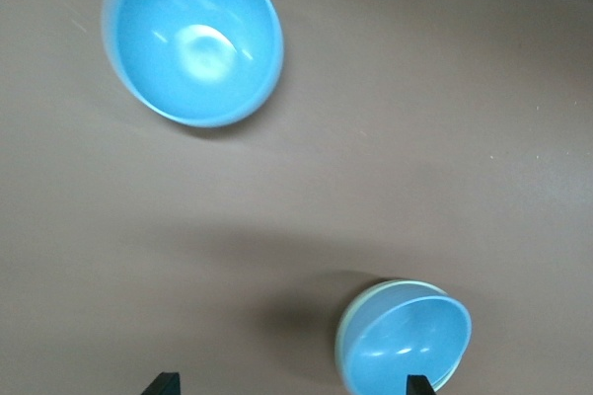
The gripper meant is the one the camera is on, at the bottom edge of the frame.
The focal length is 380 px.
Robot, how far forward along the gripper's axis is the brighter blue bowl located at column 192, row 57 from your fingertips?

20.2 cm

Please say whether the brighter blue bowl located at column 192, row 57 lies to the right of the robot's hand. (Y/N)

N

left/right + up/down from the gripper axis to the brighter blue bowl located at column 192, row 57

left: 10.5 cm, up: 21.0 cm

